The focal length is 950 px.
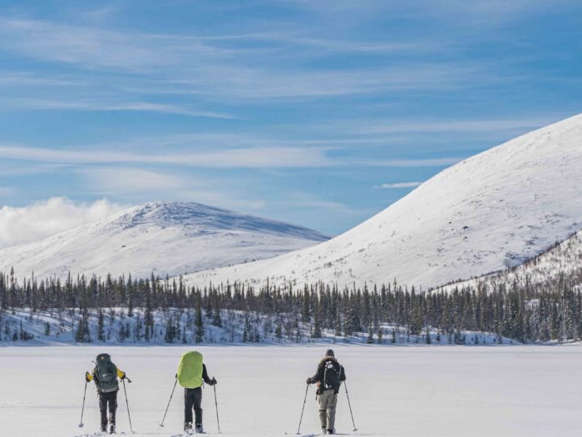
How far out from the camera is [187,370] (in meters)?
28.5

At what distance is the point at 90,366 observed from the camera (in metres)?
76.0

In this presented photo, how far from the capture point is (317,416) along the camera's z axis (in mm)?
33662

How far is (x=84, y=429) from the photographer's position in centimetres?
2814

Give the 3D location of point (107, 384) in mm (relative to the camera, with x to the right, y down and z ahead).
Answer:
(-5368, 4856, 27803)

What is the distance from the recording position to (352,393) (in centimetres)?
4556

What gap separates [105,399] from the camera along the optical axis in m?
27.7

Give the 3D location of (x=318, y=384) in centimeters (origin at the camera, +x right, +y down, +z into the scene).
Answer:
(85, 504, 2889)

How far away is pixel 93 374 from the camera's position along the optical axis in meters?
28.4

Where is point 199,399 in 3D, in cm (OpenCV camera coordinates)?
(-270, 531, 2788)

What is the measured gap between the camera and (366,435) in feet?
88.8

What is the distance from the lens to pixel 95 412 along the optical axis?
34535mm
